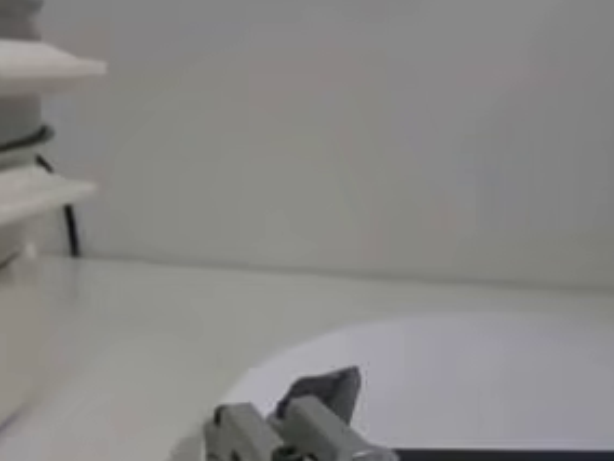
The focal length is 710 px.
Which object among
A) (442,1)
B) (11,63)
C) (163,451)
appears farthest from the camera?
(442,1)

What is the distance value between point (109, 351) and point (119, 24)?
0.983 ft

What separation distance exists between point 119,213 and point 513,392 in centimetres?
42.1

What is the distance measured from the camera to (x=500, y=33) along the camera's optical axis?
58.6 centimetres

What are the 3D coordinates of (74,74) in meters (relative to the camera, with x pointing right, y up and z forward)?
(-0.104, 0.072, 0.355)

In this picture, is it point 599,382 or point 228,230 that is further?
point 228,230

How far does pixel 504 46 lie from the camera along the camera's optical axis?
58.8cm

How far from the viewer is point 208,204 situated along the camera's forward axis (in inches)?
26.86

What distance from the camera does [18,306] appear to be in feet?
1.34

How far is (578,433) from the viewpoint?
381mm

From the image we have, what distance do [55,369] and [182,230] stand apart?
0.753 feet

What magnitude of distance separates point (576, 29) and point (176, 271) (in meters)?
0.41

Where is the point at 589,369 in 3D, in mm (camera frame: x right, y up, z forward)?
(181, -90, 432)

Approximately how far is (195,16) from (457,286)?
0.33 m

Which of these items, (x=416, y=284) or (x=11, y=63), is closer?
(x=11, y=63)

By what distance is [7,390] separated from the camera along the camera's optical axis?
1.322 feet

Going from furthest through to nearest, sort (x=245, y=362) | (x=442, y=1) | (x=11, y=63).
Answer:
1. (x=442, y=1)
2. (x=245, y=362)
3. (x=11, y=63)

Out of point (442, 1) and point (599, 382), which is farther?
point (442, 1)

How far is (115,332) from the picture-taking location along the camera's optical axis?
21.43 inches

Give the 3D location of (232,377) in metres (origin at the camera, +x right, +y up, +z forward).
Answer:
(-0.044, -0.092, 0.470)

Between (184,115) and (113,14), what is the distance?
10.4 cm

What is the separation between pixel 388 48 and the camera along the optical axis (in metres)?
0.61

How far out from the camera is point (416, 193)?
0.64m
